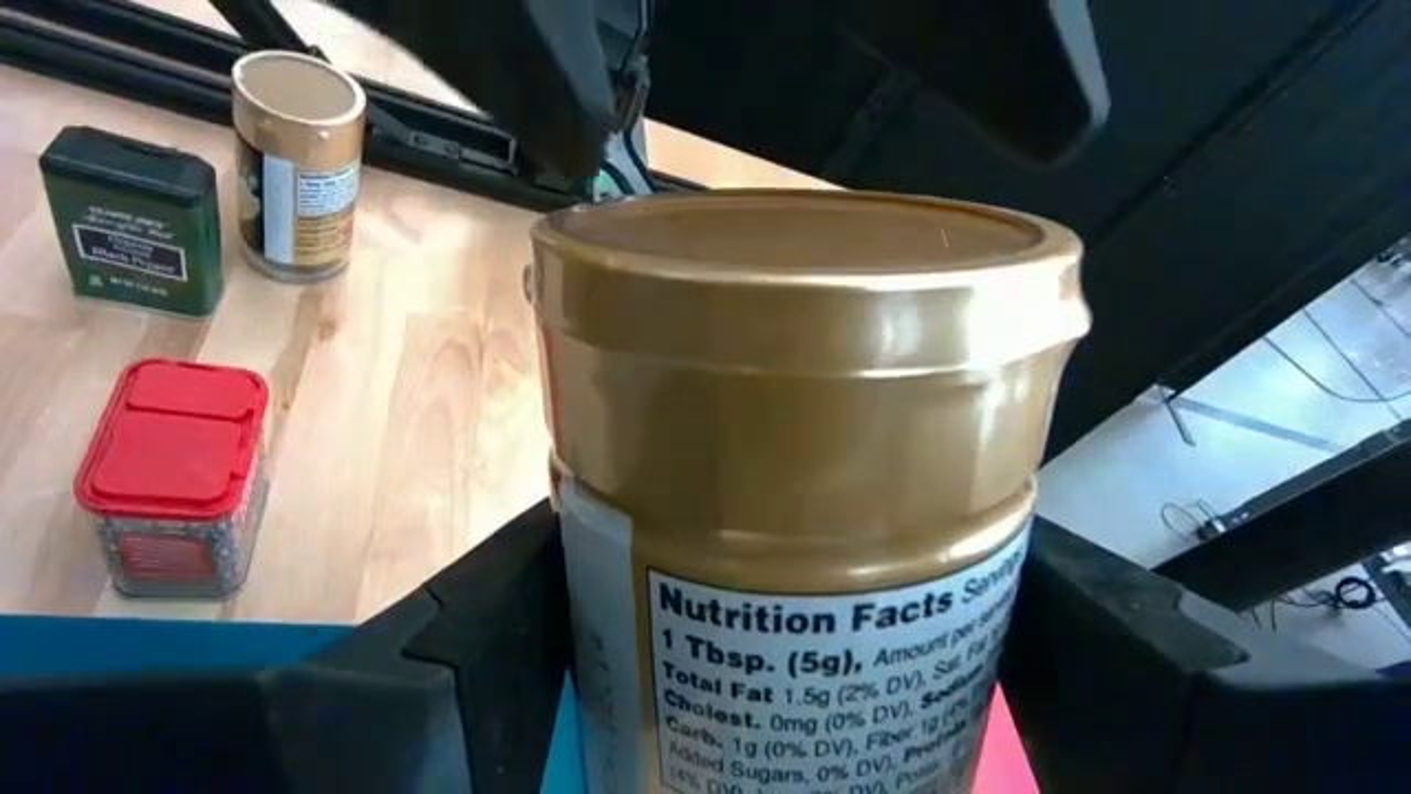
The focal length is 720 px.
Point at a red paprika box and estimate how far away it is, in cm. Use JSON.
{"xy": [168, 486], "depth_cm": 24.7}
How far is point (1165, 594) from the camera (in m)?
0.073
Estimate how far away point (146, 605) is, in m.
0.291
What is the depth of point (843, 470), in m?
0.064
